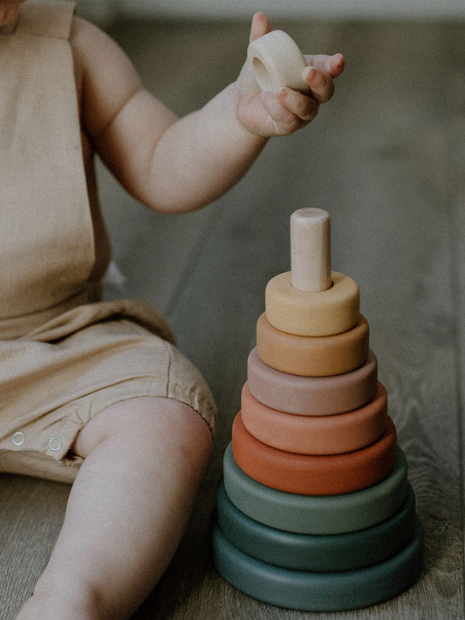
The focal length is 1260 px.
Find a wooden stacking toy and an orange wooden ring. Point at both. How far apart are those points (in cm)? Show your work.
Wooden stacking toy: pixel (317, 453), depth ≈ 59.1 cm
Orange wooden ring: pixel (314, 466), depth ≈ 58.8 cm
Offset in the image plane ≈ 0.6 cm
Depth offset = 59.1 - 58.8 = 0.3 cm
Straight-line distance = sqrt(offset in the image plane^2 + depth offset^2) = sqrt(0.6^2 + 0.3^2) = 0.7 cm
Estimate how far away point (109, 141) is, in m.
0.797
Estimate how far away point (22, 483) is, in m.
0.729
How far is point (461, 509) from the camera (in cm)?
68.0
